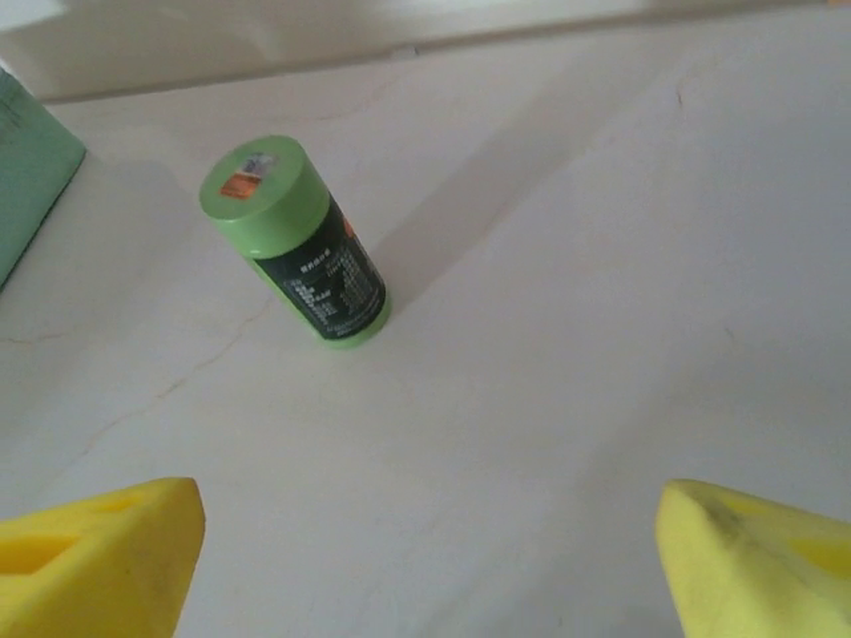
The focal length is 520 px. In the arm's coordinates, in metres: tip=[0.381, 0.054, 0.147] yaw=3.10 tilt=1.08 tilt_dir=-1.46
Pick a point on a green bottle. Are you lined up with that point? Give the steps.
Green bottle: at (267, 198)
Spot straight below the gripper: (521, 593)
Error right in the picture ≈ -0.074 m
Error up in the picture ≈ 0.129 m
Picture right, in the arm's axes = (cos(yaw), sin(yaw)) = (cos(3.10), sin(3.10)) = (-0.999, 0.042)
Picture up, in the arm's axes = (-sin(yaw), cos(yaw)) = (-0.042, -0.999)
Move = error right × picture right + error up × picture up = -0.074 × (-0.999, 0.042) + 0.129 × (-0.042, -0.999) = (0.069, -0.132) m
Goal = tip + move = (0.381, 0.054) + (0.069, -0.132) = (0.450, -0.078) m
Length of the move = √(0.069² + (-0.132)²) = 0.149 m
Lined up (within 0.02 m)? 0.149 ≥ 0.02, so no
